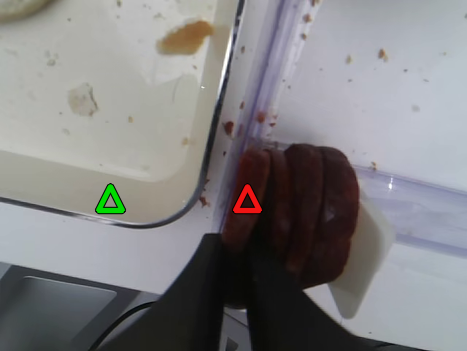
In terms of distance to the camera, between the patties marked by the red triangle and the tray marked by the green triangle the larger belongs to the tray.
